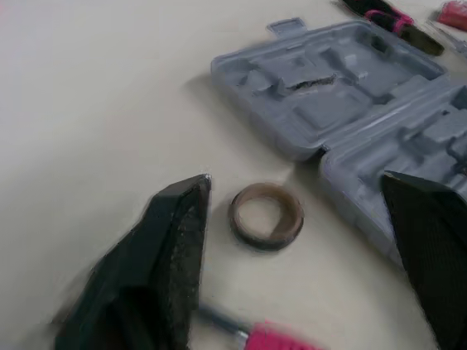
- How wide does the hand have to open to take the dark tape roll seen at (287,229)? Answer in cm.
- 4.0 cm
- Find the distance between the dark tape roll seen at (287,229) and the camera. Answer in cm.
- 18.3 cm
